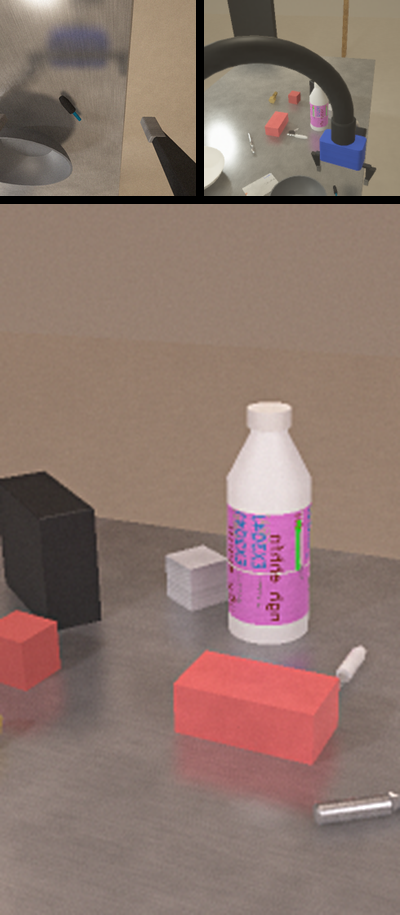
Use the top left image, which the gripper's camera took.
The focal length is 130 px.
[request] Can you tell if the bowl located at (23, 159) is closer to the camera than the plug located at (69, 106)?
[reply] no
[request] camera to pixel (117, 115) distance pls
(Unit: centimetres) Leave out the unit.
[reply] 16.2
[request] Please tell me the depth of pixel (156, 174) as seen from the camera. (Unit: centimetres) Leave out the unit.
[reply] 220.1
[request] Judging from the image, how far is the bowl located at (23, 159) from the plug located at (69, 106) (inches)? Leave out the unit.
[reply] 5.7
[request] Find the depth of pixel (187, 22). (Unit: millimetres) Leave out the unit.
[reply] 771
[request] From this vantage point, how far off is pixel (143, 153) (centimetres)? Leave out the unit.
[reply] 172.7
